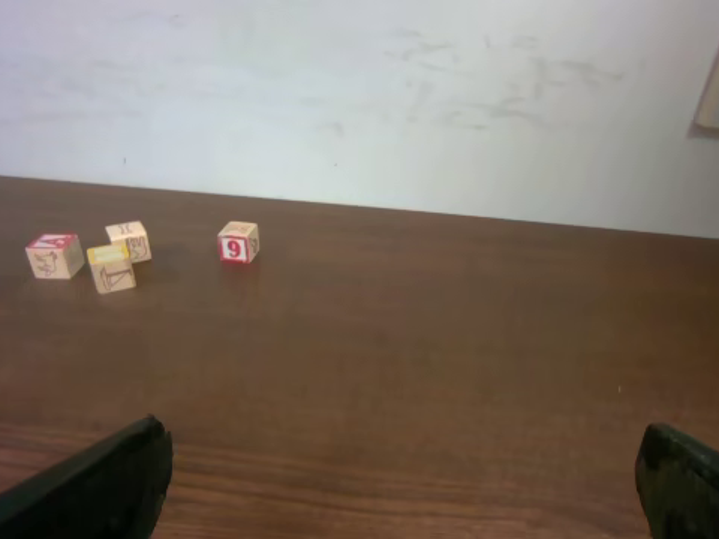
Which is at a greater distance from the camera, the spot at 313,452 or the spot at 8,237?
the spot at 8,237
How far from the camera would you say the spot at 173,178 is? Use cm.
64.0 cm
Which object, the spot at 587,241 or the spot at 468,410, has more distance to the camera?
the spot at 587,241
Under 25 cm from the camera, the spot at 547,246? Answer yes or no.
no
how far away is the spot at 492,139 from the camera in this shot
Use cm.
57.0 cm
